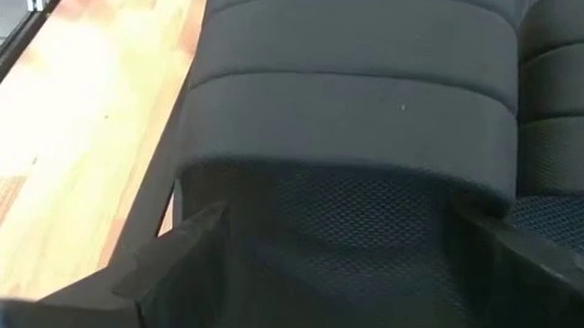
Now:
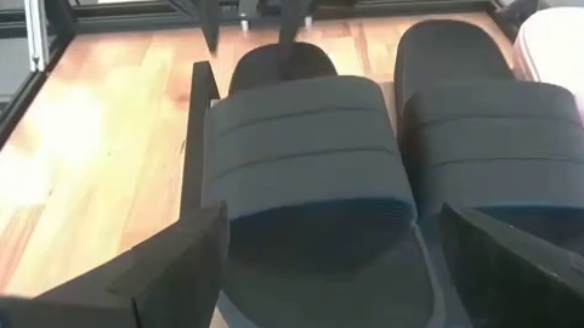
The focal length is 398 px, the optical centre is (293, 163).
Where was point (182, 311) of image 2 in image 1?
on the gripper
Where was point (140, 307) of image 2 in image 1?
on the gripper
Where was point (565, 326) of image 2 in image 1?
on the gripper
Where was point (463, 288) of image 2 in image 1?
on the gripper
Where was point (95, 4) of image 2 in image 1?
out of view
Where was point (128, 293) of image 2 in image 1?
on the gripper
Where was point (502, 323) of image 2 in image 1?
on the gripper
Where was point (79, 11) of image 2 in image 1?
out of view
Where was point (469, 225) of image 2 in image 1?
on the gripper
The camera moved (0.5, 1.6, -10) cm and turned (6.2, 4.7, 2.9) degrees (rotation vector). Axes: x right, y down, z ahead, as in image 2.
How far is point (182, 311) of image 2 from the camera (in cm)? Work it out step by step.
In image 1: it moves with the camera, so can't triangulate
Depth by eye: about 8.2 cm
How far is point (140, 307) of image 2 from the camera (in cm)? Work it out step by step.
In image 1: it moves with the camera, so can't triangulate
Depth by eye: about 6.4 cm
